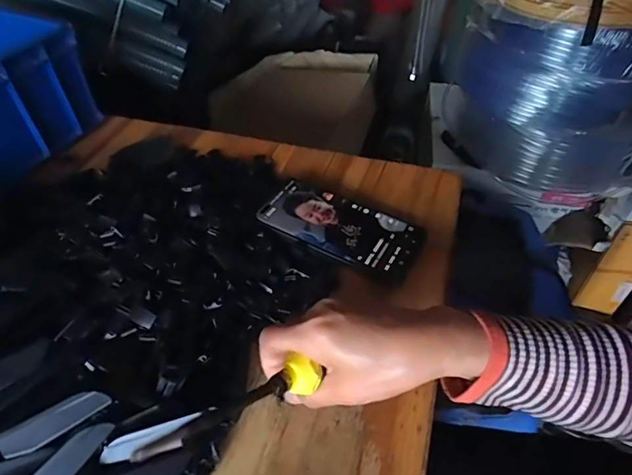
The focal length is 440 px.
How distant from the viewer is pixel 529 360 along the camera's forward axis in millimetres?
280

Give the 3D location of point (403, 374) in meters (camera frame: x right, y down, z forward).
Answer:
(0.053, 0.083, 0.266)

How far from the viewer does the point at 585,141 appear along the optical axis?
0.752 metres

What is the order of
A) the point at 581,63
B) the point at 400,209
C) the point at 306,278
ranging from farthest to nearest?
the point at 581,63 > the point at 400,209 > the point at 306,278

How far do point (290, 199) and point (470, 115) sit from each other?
0.564 meters

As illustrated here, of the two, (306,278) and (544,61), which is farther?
(544,61)

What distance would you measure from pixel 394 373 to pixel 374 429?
2.95 inches

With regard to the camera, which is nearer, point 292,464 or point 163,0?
point 292,464

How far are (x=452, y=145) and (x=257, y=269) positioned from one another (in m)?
0.656

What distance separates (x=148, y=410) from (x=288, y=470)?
0.336 ft

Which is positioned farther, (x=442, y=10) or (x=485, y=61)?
(x=442, y=10)

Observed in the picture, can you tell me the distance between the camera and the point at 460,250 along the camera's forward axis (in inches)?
25.04

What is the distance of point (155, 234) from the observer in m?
0.395

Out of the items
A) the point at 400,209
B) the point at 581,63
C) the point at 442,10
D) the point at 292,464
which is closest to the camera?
the point at 292,464

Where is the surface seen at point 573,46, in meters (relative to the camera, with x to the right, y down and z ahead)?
(0.427, -0.315, 0.697)

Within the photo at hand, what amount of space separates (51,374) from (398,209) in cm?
33.5

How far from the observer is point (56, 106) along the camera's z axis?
1.782ft

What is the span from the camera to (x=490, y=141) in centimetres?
83.2

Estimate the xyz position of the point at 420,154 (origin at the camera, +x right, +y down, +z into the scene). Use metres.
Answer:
(0.272, -0.216, 1.127)

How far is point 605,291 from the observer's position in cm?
112.8

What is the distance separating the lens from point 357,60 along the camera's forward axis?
1.160 metres

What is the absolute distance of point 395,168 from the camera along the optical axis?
0.514 meters

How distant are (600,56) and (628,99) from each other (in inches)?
4.27
